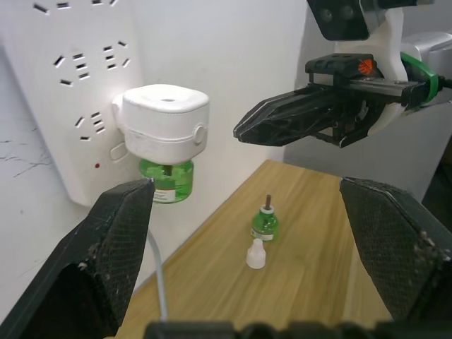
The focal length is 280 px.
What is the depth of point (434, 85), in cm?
18.7
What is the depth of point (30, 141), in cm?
18.8
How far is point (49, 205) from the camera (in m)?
0.21
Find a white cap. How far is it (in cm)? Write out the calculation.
Pixel: (256, 256)
Edge pixels: (256, 239), (256, 268)
Size in pixels = 268 - 239 = 29 px
Actual size ≈ 4.3 cm
Distance = focal length × actual size / size in pixels = 280 × 4.3 / 29 = 41.5 cm
